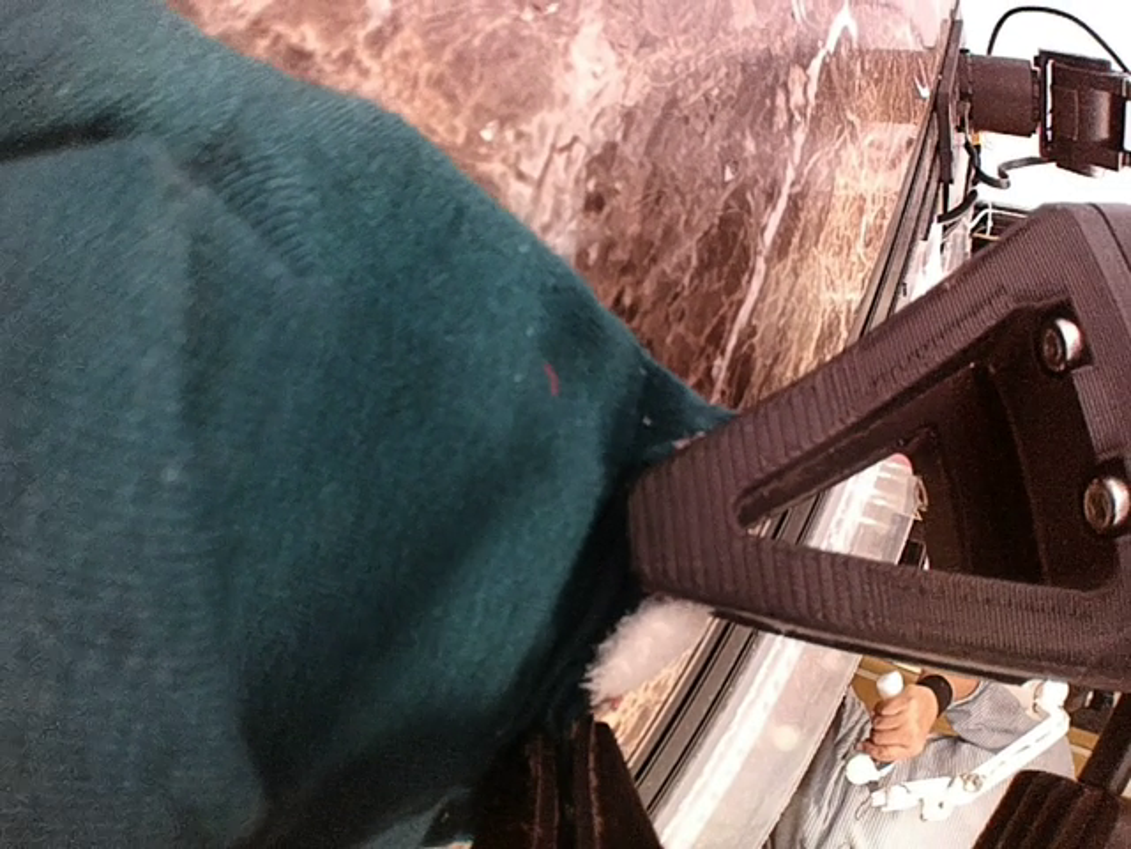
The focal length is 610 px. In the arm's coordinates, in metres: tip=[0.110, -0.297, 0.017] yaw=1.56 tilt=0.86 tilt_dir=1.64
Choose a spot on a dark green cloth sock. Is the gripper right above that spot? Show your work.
Dark green cloth sock: pixel (327, 428)
Where the gripper would land: (564, 743)
Error right in the image ≈ -0.029 m
Error up in the image ≈ 0.064 m
Image right, in the arm's axes = (cos(yaw), sin(yaw)) = (cos(1.56), sin(1.56)) = (0.011, 1.000)
Image up, in the arm's axes = (-sin(yaw), cos(yaw)) = (-1.000, 0.011)
Move = error right * image right + error up * image up = -0.029 * (0.011, 1.000) + 0.064 * (-1.000, 0.011) = (-0.064, -0.028) m
New position = tip + move = (0.110, -0.297) + (-0.064, -0.028) = (0.046, -0.325) m
Distance to move = sqrt((-0.064)^2 + (-0.028)^2) = 0.070 m
Lined up (within 0.02 m)? 0.070 >= 0.02, so no
